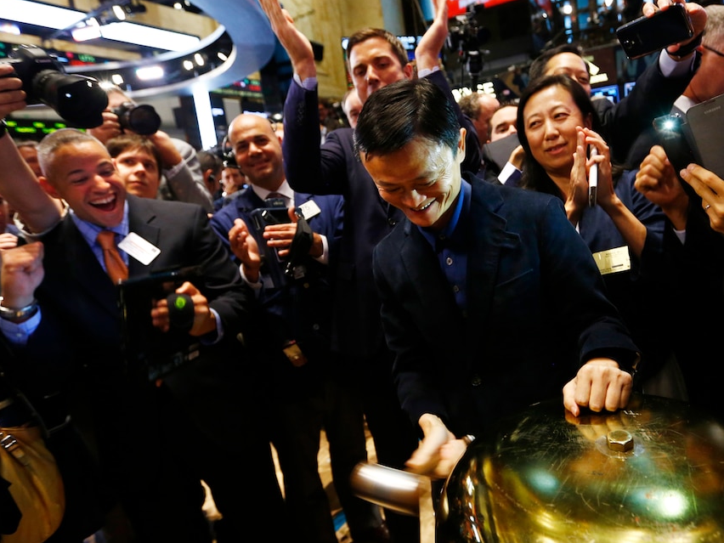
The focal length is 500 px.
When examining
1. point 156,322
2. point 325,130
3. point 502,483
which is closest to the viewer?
point 502,483

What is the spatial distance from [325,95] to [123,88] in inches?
91.7

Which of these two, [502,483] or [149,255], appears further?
[149,255]

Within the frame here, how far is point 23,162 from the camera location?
1569mm

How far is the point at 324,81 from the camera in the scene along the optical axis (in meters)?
6.38

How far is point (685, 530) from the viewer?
20.5 inches

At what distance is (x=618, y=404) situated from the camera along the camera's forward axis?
2.53 feet

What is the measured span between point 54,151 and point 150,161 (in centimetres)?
78

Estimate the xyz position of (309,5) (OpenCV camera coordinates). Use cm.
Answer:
(-41, -209, 391)

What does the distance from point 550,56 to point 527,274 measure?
1.76 m

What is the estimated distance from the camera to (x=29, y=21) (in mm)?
4837

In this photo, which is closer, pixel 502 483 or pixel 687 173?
pixel 502 483

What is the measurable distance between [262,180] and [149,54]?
234 inches

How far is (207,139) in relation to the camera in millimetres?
6985

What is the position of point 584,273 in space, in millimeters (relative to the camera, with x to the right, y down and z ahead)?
(478, 4, 1073)

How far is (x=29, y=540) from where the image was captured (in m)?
1.43

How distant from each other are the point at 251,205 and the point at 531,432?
185cm

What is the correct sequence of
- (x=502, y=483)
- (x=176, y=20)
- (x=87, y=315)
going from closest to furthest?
(x=502, y=483), (x=87, y=315), (x=176, y=20)

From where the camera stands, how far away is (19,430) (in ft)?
4.84

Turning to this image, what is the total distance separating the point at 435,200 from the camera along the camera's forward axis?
1.08 meters

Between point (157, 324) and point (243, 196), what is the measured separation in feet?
3.56

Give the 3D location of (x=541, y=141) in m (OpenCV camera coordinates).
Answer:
(0.59, -0.43, 1.64)

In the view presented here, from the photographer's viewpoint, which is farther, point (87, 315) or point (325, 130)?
point (325, 130)
